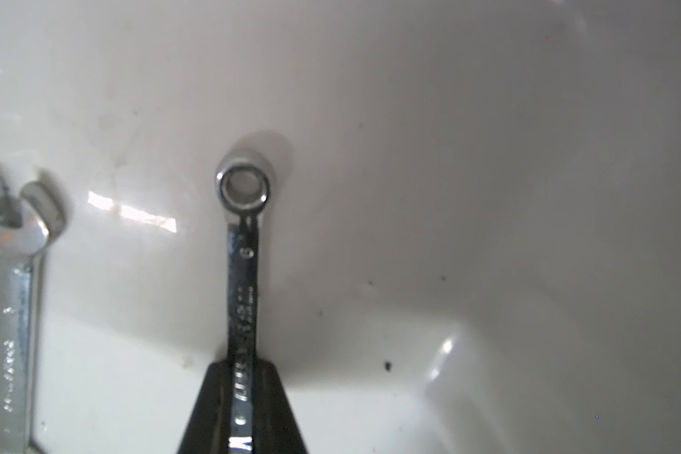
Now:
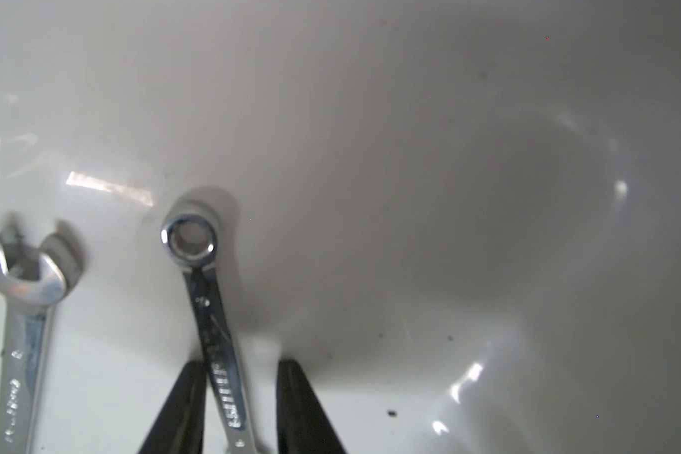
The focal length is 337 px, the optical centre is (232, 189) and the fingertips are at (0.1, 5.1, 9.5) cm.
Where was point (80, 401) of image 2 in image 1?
[76, 368]
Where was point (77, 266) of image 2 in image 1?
[58, 215]
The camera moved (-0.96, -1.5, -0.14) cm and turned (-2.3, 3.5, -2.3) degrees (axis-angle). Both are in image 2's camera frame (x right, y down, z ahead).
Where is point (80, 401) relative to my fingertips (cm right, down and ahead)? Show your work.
Match in image 1: (76, 368)
Lens distortion: small
With the camera's turn undone = (76, 368) rotated by (2.3, -3.5, 2.3) degrees = (47, 349)
Disparity in y = 349 - 401 = -52 px
Pixels from centre = 349 - 189 = 160 px
Depth = (focal length * move down - pixels from centre * move ahead) / disparity = (337 * (-1.5) - 160 * (-0.14)) / (-52) = (-505.5 - (-22.4)) / (-52) = -483.1 / (-52) = 9.3 cm
Right of the camera ≈ -4.2 cm
Down from the camera ≈ 5.5 cm
Offset = (right, down, depth) - fingertips = (-4.2, 5.5, 9.3) - (0.1, 5.1, 9.5) = (-4.3, 0.4, -0.2) cm
If I closed now, would that point be between the fingertips? maybe
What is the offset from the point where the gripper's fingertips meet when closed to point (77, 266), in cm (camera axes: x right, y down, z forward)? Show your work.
Match in image 1: (58, 215)
Lens distortion: small
With the camera's turn undone = (58, 215) rotated by (2.3, -3.5, 2.3) degrees = (31, 194)
Disparity in y = 194 - 266 = -72 px
Pixels from centre = 194 - 189 = 5 px
Depth = (focal length * move down - pixels from centre * move ahead) / disparity = (337 * (-1.5) - 5 * (-0.14)) / (-72) = (-505.5 - (-0.7)) / (-72) = -504.8 / (-72) = 7.0 cm
Right of the camera = (x - centre x) * depth / focal length = (77 - 232) * 7.0 / 337 = -3.2 cm
Down from the camera = (y - centre y) * depth / focal length = (266 - 189) * 7.0 / 337 = 1.6 cm
Offset = (right, down, depth) - fingertips = (-3.2, 1.6, 7.0) - (0.1, 5.1, 9.5) = (-3.3, -3.5, -2.5) cm
If I closed now, would that point be between the fingertips? no
